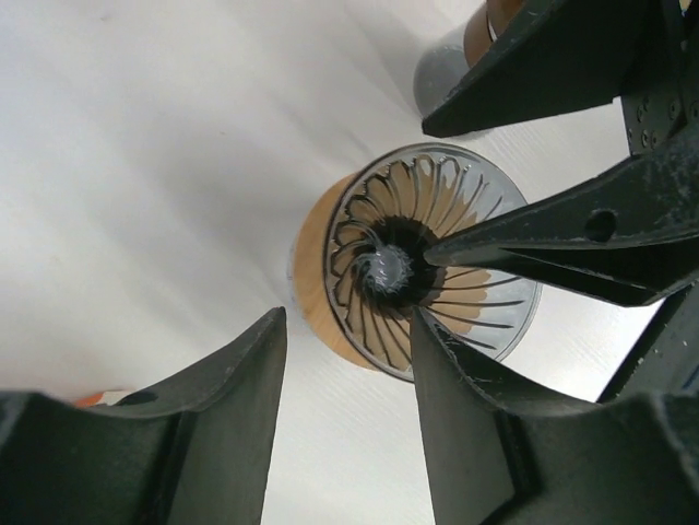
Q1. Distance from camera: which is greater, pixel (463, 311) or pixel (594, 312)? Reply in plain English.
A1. Between pixel (594, 312) and pixel (463, 311), the one that lies farther from the camera is pixel (594, 312).

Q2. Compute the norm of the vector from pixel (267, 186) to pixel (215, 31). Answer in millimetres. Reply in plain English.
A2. A string stretched from pixel (267, 186) to pixel (215, 31) would measure 126 millimeters.

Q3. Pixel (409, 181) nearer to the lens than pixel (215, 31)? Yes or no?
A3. yes

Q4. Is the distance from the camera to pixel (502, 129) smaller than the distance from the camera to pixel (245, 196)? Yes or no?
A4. no

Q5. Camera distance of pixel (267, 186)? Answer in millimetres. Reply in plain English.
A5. The camera's distance to pixel (267, 186) comes out to 335 millimeters.

